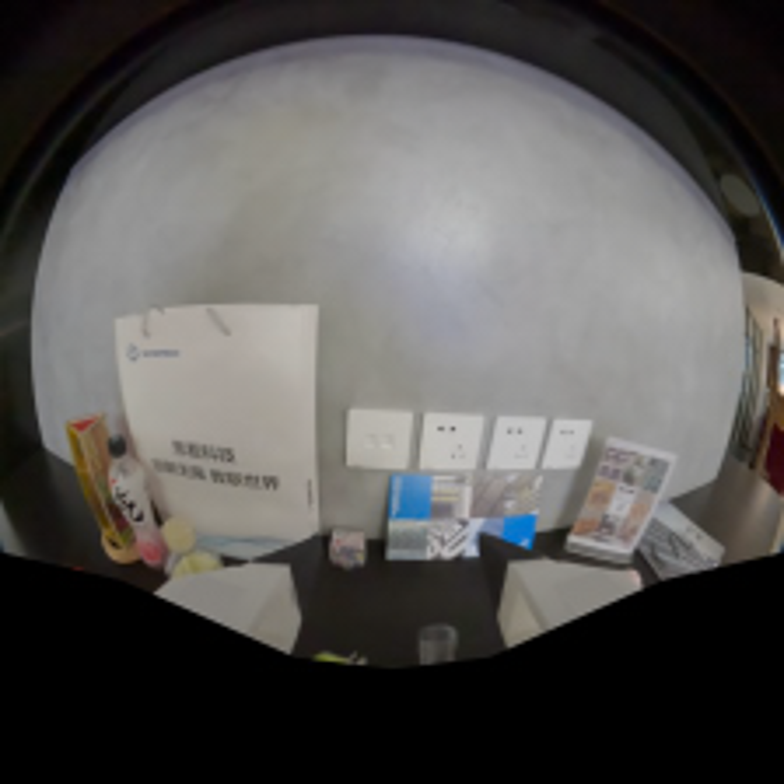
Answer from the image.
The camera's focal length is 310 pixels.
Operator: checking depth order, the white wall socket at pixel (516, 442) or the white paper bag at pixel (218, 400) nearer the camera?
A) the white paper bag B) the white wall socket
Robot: A
